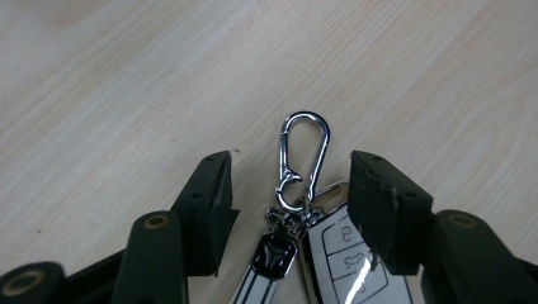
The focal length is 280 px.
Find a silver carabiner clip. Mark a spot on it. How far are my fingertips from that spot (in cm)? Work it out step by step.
Where the fingertips would meet: pixel (292, 170), depth ≈ 11.4 cm
Silver carabiner clip: pixel (289, 177), depth ≈ 12.1 cm
Forward = object depth - fingertip depth = 12.1 - 11.4 = 0.7 cm
Right of the fingertips ≈ 0.0 cm
Down from the fingertips ≈ 0.4 cm
Distance = √(forward² + right² + down²) = √(0.7² + 0.0² + 0.4²) = 0.8 cm
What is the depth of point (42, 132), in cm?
11.5
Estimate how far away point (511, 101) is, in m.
0.14
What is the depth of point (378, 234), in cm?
7.7
